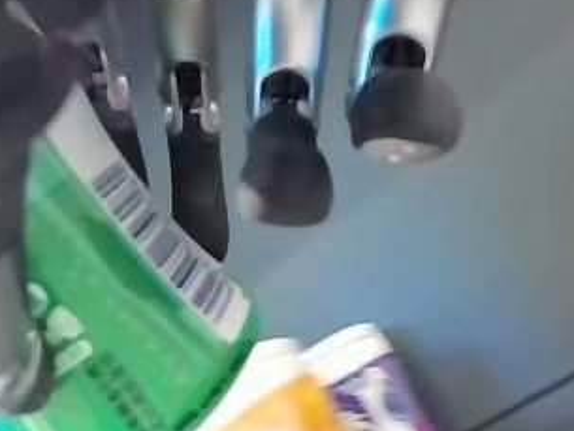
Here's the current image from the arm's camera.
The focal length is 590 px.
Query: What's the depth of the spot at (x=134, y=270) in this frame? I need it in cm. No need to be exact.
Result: 10 centimeters.
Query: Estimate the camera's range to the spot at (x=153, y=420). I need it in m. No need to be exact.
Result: 0.10 meters.
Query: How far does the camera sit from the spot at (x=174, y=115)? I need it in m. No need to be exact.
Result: 0.14 meters.
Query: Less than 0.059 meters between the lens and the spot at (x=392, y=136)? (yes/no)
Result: No.
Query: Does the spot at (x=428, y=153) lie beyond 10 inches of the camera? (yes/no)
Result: No.
